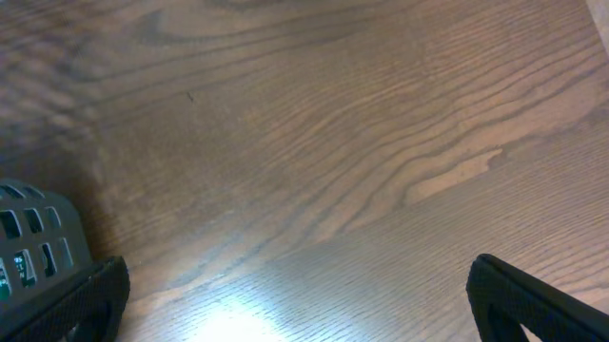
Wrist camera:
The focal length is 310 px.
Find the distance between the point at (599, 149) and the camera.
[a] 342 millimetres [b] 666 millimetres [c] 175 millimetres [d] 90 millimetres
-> [a]
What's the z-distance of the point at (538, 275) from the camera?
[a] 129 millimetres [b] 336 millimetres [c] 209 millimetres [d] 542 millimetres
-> [b]
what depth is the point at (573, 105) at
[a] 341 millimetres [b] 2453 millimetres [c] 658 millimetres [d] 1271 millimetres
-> [a]
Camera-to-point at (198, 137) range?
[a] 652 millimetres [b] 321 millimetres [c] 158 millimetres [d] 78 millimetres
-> [b]
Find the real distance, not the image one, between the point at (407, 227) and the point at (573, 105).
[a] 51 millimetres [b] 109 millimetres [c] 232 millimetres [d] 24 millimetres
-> [c]
